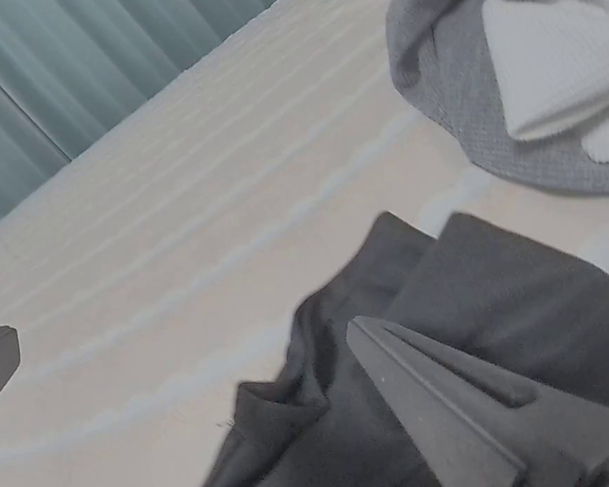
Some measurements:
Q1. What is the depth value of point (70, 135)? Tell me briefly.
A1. The camera sees point (70, 135) at a depth of 1168 mm.

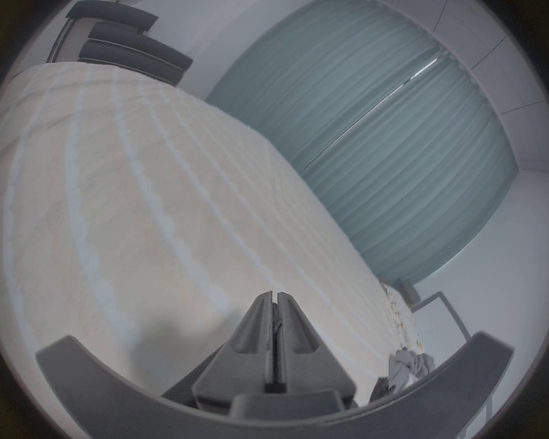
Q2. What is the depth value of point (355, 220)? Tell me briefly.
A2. The camera sees point (355, 220) at a depth of 1267 mm.

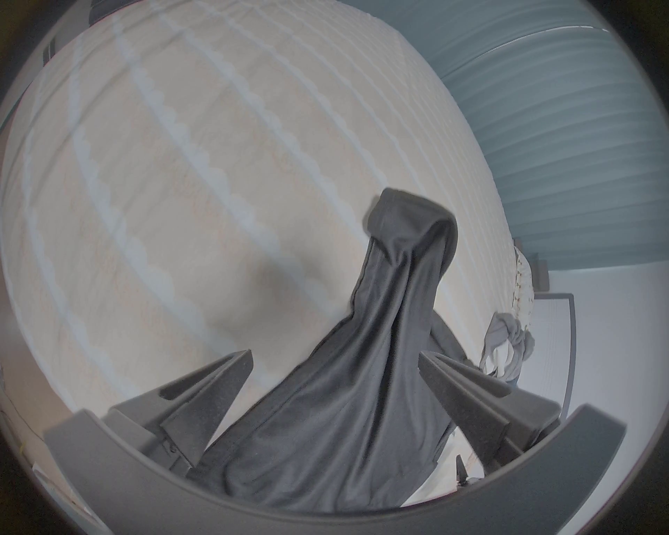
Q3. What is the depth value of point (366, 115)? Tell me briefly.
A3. The camera sees point (366, 115) at a depth of 198 mm.

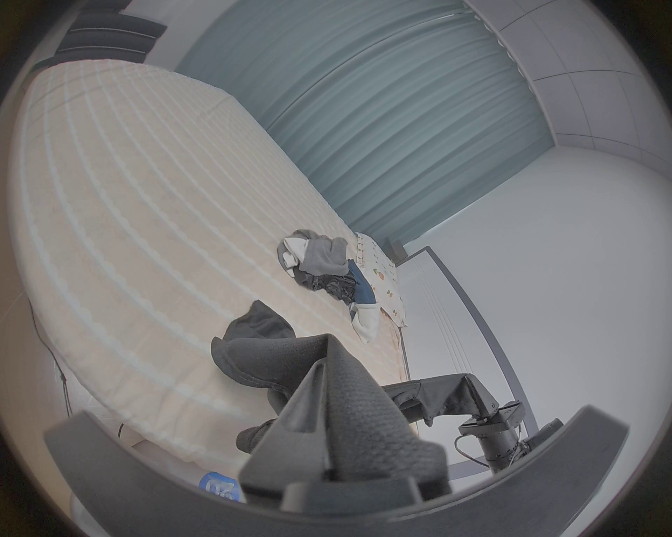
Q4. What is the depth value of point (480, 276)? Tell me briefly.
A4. The camera sees point (480, 276) at a depth of 889 mm.

